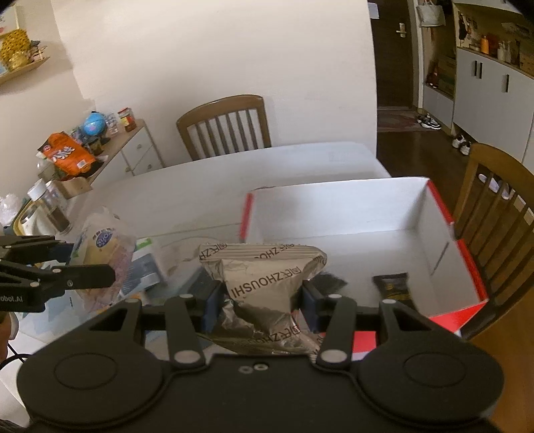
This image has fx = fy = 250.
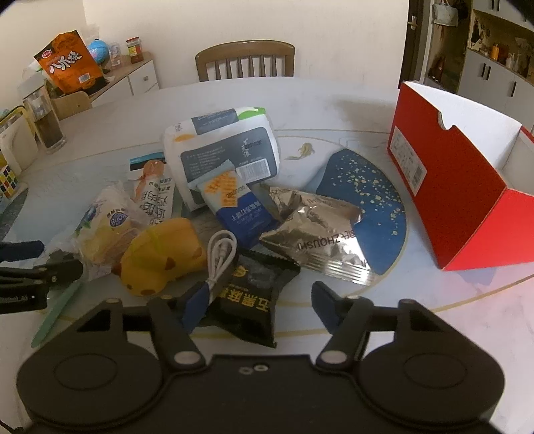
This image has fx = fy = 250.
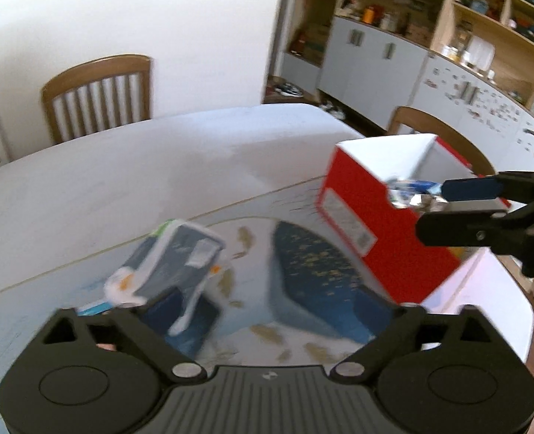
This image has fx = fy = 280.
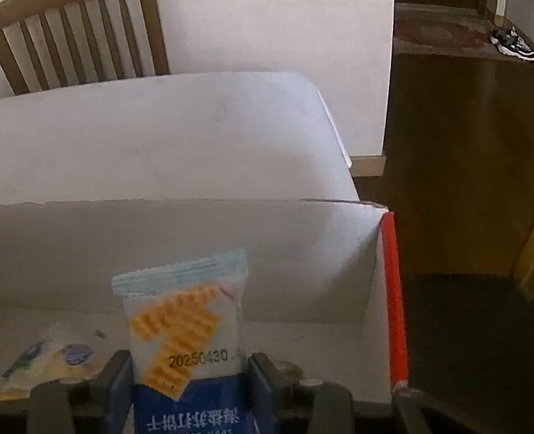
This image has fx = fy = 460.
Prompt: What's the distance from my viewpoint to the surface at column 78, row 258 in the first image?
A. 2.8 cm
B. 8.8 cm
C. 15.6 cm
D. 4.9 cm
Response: C

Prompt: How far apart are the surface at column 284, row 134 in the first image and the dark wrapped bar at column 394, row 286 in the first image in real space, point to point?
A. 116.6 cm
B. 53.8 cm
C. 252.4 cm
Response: A

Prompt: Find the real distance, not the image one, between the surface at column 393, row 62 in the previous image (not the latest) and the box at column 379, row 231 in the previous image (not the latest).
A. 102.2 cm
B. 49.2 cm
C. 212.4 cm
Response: C

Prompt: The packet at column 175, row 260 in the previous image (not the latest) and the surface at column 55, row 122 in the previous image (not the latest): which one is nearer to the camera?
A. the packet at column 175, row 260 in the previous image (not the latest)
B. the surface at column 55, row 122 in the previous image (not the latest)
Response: A

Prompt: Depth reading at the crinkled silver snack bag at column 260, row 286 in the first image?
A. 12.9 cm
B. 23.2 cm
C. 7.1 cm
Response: A

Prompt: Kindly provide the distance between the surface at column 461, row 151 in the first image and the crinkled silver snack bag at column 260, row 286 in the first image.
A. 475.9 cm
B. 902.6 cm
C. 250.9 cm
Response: C

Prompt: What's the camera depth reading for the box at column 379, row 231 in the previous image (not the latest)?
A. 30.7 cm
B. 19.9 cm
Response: A

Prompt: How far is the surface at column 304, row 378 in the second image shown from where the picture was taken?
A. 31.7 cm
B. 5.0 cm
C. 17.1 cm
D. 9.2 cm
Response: B

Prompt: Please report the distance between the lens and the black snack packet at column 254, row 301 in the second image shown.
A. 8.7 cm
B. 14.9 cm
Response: B

